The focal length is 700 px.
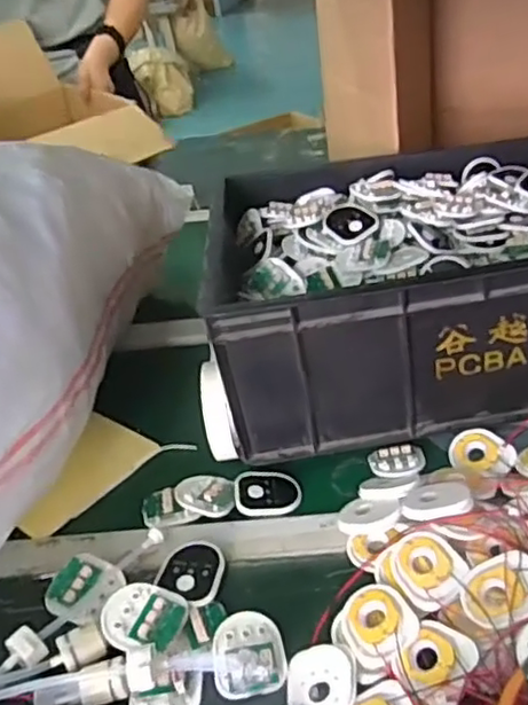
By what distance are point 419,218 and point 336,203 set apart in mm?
102

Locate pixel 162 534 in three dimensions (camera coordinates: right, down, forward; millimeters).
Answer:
(-82, 153, 598)

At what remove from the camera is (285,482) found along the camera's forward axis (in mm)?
633

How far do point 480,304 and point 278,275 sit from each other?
0.227 metres

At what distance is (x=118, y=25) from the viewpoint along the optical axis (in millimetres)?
1479

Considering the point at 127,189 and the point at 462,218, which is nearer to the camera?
the point at 462,218

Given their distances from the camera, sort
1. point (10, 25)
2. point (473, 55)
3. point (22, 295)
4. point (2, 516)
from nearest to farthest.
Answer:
1. point (2, 516)
2. point (22, 295)
3. point (473, 55)
4. point (10, 25)

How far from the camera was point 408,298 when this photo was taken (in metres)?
0.557

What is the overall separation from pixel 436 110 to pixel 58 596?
3.464 ft

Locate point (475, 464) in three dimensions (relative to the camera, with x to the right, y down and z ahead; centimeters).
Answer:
(19.0, 10.0, 60.1)

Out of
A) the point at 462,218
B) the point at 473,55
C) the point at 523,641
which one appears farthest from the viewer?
the point at 473,55

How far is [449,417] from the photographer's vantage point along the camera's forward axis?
630 millimetres

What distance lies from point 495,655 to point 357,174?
57.1 cm

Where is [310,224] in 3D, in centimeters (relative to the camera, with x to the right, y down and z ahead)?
(5.3, -13.7, 74.4)

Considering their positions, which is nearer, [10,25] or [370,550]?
[370,550]

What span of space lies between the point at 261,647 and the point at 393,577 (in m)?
0.107

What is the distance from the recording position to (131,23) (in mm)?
1484

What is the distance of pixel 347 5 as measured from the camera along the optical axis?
0.866 meters

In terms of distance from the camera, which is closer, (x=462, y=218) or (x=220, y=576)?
(x=220, y=576)

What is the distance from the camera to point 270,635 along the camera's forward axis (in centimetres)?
50.6

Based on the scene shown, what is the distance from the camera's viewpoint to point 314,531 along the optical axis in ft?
1.898

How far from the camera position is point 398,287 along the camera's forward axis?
55.3 cm

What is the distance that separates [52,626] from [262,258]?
389mm
